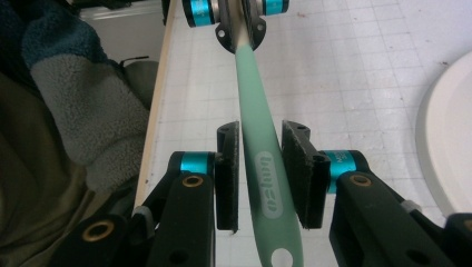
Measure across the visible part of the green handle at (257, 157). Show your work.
Real size: about 1.3 cm
Opposite edges: (245, 159), (280, 154)
Size in the image = sqrt((280 - 245)^2 + (159 - 154)^2) = 35 px
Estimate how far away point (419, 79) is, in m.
0.204
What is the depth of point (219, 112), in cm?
22.2
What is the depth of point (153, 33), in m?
1.233
